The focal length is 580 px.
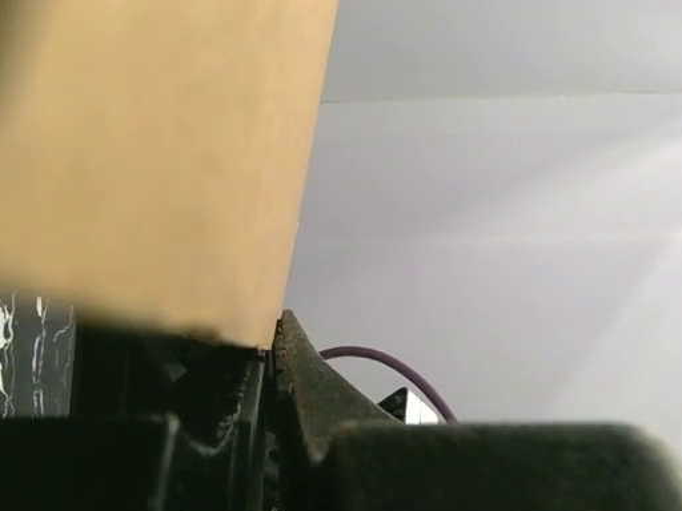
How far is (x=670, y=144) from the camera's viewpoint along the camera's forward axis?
0.926 metres

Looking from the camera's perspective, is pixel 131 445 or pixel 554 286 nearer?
pixel 131 445

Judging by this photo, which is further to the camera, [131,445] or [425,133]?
[425,133]

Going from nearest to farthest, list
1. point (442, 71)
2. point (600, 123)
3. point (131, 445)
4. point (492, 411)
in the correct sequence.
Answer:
point (131, 445)
point (492, 411)
point (442, 71)
point (600, 123)

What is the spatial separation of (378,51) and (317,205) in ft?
0.773

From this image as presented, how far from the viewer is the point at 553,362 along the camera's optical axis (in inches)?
32.36

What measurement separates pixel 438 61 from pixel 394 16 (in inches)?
5.05

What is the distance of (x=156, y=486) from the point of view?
0.105 feet

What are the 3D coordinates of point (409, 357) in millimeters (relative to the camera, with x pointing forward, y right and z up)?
(816, 92, -141)

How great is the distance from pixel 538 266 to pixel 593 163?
0.626ft

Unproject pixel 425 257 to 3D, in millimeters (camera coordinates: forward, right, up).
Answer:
(857, 120, -3)

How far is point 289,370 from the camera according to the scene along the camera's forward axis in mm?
98

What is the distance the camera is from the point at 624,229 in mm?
879

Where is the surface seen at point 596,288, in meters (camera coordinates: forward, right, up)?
(0.854, 0.356, -0.046)

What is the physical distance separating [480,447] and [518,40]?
2.826 ft

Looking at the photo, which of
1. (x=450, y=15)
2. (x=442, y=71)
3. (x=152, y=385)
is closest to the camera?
(x=152, y=385)

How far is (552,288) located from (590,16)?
1.191 feet

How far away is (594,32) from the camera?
0.803 meters

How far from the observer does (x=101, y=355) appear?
24.8 centimetres

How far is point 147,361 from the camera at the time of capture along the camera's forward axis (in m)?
0.246

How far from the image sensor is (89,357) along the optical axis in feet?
0.820

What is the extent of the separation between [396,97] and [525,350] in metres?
0.427
